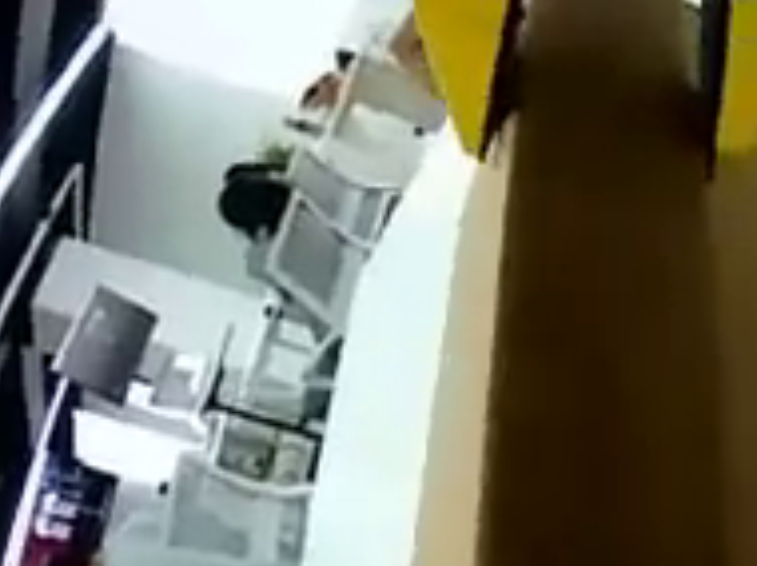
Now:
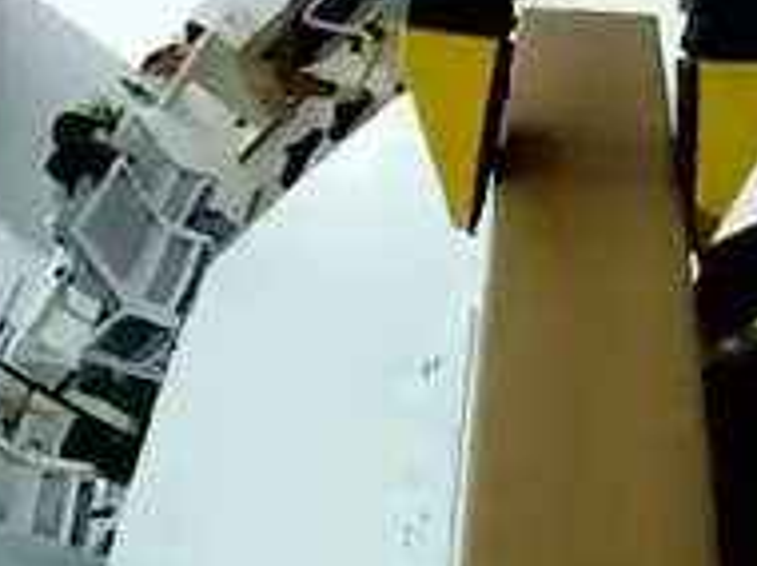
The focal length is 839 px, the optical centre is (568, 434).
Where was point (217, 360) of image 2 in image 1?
[364, 361]
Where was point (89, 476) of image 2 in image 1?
hidden
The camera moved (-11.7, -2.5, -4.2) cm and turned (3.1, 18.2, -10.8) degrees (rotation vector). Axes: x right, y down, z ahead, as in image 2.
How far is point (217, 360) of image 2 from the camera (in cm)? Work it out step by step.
Match in image 1: (364, 361)
Lens distortion: too large to triangulate
Depth ≈ 90.8 cm
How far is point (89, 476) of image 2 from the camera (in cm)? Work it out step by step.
Match in image 1: hidden, so can't triangulate
Depth ≈ 234.4 cm
